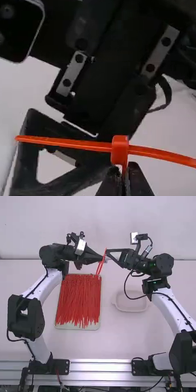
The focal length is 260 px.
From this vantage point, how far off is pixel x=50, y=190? 11.6 cm
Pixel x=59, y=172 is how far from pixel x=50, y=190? 69.2 cm
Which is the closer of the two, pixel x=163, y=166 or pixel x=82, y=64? Pixel x=82, y=64
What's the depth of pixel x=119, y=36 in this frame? 16.0 cm
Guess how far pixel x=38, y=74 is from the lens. 90.8 cm
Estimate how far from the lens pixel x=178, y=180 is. 61.4 cm
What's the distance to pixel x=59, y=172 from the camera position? 77.8 cm
